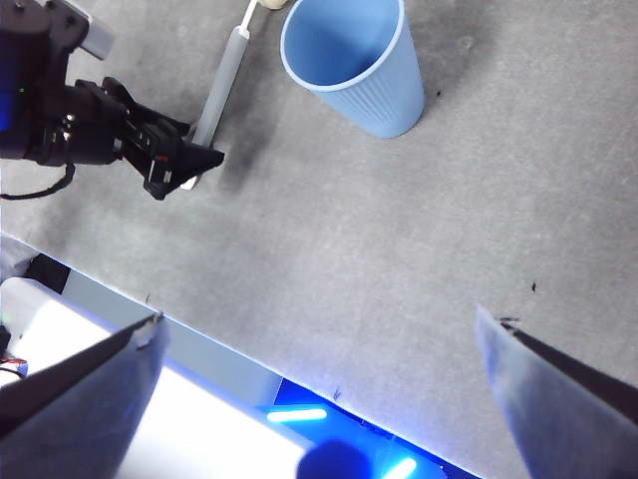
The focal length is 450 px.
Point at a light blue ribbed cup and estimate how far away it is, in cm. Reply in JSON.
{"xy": [349, 52], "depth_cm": 34.9}
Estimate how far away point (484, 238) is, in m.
0.321
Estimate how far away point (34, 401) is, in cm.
6.6
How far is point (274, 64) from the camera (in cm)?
43.6
